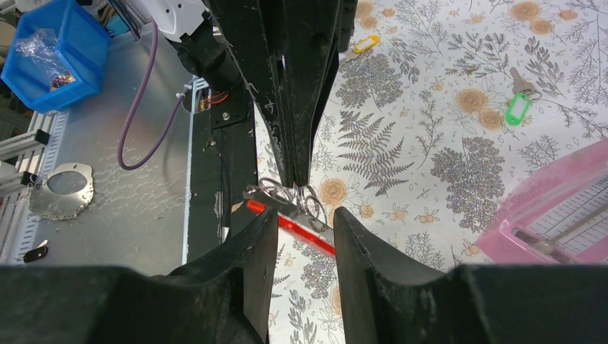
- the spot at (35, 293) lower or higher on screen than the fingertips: lower
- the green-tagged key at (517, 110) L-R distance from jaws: 286 mm to the right
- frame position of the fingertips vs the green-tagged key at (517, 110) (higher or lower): lower
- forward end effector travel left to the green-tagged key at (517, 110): 254 mm
